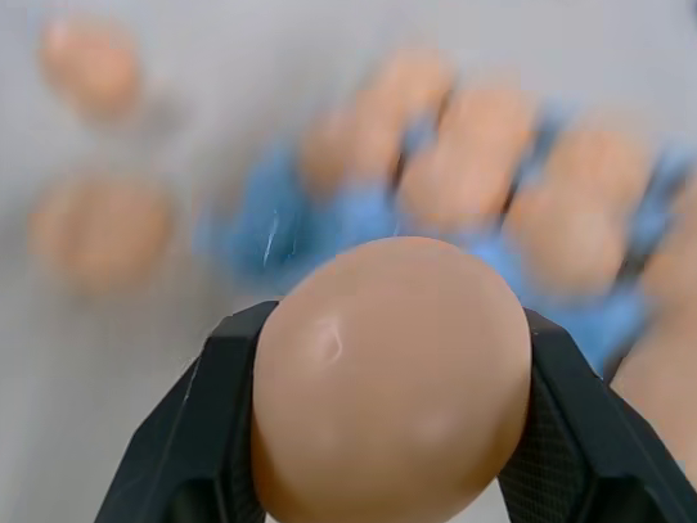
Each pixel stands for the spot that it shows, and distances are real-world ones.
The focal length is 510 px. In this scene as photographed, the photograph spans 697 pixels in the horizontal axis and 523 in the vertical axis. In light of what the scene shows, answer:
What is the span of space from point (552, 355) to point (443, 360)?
18mm

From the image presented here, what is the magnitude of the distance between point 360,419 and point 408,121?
0.183m

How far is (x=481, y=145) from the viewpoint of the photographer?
0.669ft

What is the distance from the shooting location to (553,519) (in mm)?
61

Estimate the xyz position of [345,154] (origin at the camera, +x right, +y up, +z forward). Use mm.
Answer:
(-1, 45, 214)

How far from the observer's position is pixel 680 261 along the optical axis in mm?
177

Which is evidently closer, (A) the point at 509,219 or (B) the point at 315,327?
(B) the point at 315,327

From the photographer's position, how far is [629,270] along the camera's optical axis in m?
0.182

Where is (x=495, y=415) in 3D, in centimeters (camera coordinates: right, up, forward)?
(1.9, -2.0, 6.4)

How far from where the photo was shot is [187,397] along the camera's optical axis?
6.4cm

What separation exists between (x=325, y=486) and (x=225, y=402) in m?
0.016

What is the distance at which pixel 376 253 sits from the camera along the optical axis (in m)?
0.076

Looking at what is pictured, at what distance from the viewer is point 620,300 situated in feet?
0.571

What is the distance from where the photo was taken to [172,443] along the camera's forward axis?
5.8 cm

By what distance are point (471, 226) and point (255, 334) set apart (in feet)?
0.449

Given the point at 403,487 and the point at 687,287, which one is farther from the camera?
the point at 687,287

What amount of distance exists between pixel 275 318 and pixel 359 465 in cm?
2.3

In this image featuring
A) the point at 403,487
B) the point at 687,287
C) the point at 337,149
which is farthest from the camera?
the point at 337,149

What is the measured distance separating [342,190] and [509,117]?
0.257 feet

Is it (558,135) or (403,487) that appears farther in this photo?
(558,135)

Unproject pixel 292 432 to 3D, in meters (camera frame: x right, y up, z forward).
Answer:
(-0.007, -0.021, 0.062)

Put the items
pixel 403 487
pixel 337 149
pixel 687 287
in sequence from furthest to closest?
pixel 337 149 → pixel 687 287 → pixel 403 487

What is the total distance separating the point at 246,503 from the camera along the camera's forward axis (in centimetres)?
6.2
